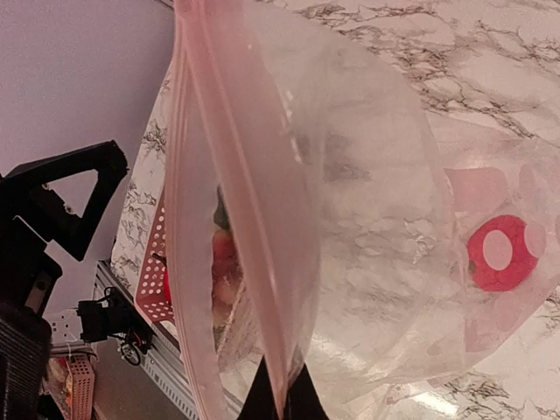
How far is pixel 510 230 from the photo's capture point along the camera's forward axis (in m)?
0.240

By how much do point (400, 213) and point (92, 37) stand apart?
2.398 ft

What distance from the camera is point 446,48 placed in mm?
299

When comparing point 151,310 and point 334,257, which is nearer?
point 334,257

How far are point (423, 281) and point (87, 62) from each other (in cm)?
77.0

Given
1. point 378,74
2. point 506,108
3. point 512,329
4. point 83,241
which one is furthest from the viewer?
point 378,74

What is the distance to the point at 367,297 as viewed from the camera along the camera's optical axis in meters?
0.290

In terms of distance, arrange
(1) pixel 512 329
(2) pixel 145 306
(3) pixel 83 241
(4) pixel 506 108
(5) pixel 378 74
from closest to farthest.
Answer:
(3) pixel 83 241, (1) pixel 512 329, (4) pixel 506 108, (5) pixel 378 74, (2) pixel 145 306

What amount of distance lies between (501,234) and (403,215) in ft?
0.358

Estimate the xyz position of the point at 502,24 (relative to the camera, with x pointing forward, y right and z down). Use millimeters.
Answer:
(253, 290, -231)

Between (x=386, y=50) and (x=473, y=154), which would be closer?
(x=473, y=154)

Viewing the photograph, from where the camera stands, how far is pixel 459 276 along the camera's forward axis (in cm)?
26.3

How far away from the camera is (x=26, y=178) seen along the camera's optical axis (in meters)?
0.119

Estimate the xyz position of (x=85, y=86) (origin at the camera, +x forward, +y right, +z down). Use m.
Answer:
(0.573, -0.438, -0.284)

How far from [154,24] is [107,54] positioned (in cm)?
15.8

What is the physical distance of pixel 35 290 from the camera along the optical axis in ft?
0.425

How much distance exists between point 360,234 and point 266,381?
0.251 m

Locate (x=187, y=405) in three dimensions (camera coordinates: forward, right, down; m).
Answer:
(0.481, -0.164, 0.381)

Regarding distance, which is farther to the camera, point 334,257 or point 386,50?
point 386,50

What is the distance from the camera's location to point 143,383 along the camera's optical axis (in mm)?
569

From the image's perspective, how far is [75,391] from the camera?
0.678 m

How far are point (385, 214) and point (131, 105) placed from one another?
2.197 feet

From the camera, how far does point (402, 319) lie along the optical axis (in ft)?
0.911
